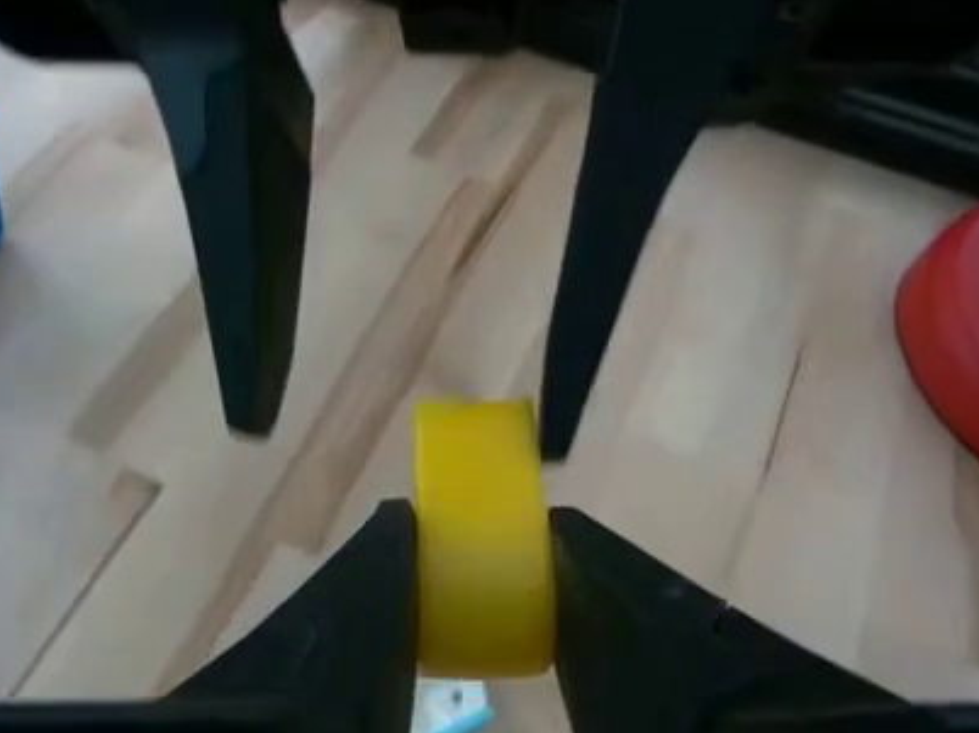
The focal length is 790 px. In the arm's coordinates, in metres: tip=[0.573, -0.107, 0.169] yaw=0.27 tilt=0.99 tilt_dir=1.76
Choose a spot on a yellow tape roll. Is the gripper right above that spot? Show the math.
Yellow tape roll: pixel (483, 536)
Going straight down, the gripper lands at: (484, 539)
Error right in the image ≈ -0.002 m
Error up in the image ≈ -0.004 m
Image right, in the arm's axes = (cos(yaw), sin(yaw)) = (cos(0.27), sin(0.27)) = (0.964, 0.267)
Image up, in the arm's axes = (-sin(yaw), cos(yaw)) = (-0.267, 0.964)
Move = error right * image right + error up * image up = -0.002 * (0.964, 0.267) + (-0.004) * (-0.267, 0.964) = (-0.001, -0.004) m
Goal = tip + move = (0.573, -0.107) + (-0.001, -0.004) = (0.572, -0.111) m
Length of the move = sqrt((-0.001)^2 + (-0.004)^2) = 0.004 m
Lined up (within 0.02 m)? 0.004 < 0.02, so yes
